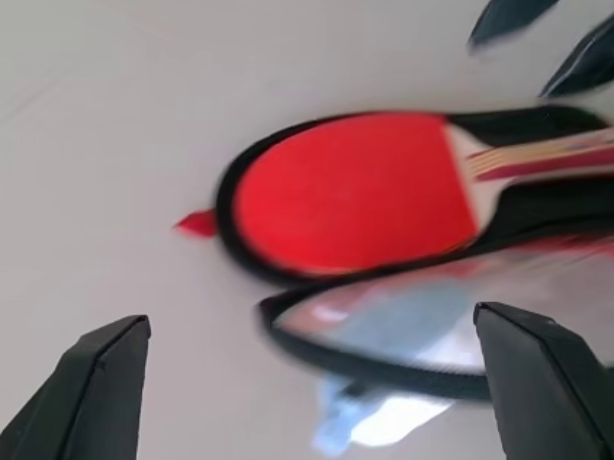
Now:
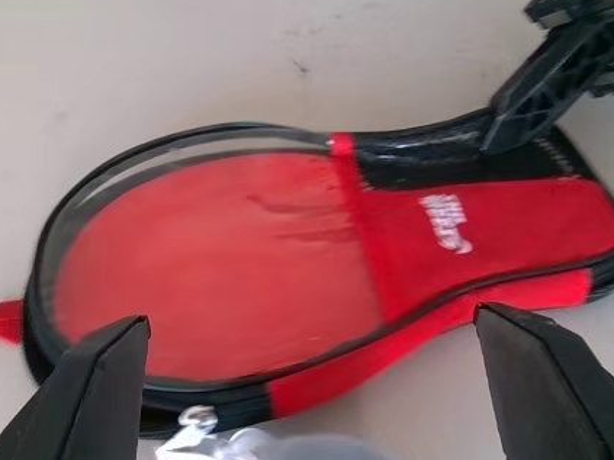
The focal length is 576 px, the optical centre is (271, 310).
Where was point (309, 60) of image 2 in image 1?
[493, 64]
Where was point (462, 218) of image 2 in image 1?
moved
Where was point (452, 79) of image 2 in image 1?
out of view
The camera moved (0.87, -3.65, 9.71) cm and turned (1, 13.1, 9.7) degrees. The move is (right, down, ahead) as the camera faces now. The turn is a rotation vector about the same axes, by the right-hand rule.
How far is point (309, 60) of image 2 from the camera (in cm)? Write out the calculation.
Same point in image 1: (493, 64)
Lens distortion: small
With the camera's turn undone = (493, 64) rotated by (-1, -13.1, -9.7) degrees = (311, 67)
Disparity in y = 67 - 60 = 7 px, too small to triangulate
Estimated depth ~ 40.6 cm
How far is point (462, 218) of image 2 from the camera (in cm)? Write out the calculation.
Same point in image 1: it moved, so can't triangulate
Estimated depth ~ 27.4 cm
